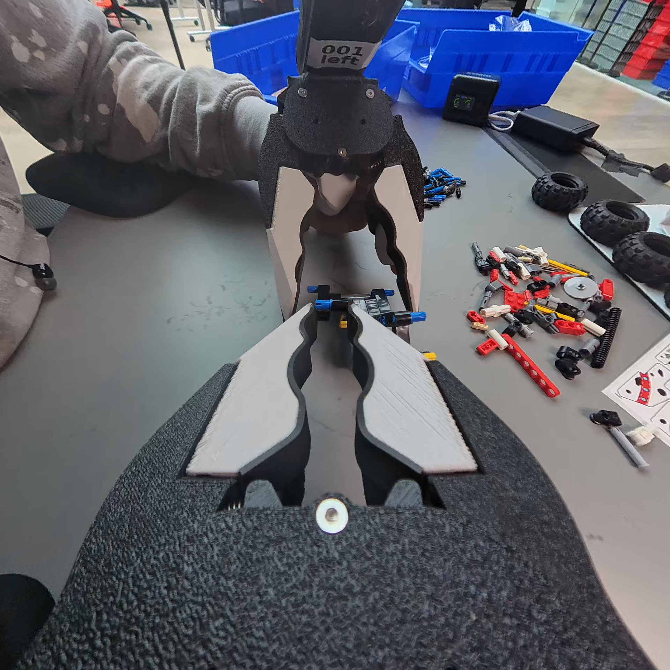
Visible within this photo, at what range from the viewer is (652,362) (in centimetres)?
21.6

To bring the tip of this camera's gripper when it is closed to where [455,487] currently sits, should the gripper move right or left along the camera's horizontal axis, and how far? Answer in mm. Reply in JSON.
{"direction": "right", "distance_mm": 26}

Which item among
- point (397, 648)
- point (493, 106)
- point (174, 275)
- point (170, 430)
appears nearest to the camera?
point (397, 648)

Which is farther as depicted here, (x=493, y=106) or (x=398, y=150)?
(x=493, y=106)

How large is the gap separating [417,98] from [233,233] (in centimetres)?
49.5

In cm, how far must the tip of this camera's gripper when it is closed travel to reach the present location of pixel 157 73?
31.7

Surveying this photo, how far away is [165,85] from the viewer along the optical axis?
270mm

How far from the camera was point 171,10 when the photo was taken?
397.7cm

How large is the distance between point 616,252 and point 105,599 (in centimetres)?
40.0

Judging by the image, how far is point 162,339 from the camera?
0.705 feet

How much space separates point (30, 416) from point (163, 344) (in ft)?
0.277

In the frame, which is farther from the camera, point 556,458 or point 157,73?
point 157,73

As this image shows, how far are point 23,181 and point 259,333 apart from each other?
85.99 inches

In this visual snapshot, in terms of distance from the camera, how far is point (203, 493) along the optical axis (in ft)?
0.193

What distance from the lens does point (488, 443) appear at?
0.069m

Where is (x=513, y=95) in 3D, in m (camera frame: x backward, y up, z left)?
(-0.533, 0.454, -0.338)

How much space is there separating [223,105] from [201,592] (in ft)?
1.087

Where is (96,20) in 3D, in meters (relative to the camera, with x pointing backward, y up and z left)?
(-0.259, 0.290, 0.220)

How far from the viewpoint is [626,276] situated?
0.899 ft

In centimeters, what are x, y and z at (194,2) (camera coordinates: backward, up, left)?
(-412.2, 487.5, 205.5)

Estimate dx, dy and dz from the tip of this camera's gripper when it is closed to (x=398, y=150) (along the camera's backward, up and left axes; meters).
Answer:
(-0.037, 0.110, -0.043)

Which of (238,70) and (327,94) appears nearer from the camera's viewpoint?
(327,94)

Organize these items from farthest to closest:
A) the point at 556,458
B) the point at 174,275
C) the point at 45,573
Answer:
the point at 174,275
the point at 556,458
the point at 45,573

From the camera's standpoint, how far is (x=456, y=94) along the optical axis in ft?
1.528

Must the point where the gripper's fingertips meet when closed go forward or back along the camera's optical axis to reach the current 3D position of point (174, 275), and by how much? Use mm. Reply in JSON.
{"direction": "forward", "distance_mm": 102}

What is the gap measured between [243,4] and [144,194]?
331.9 centimetres

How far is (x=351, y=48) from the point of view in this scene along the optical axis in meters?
0.155
